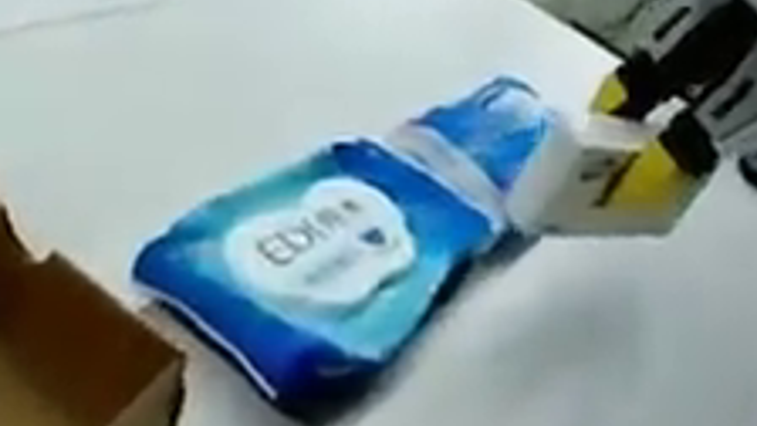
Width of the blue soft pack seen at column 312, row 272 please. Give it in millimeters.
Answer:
Approximately 118 mm
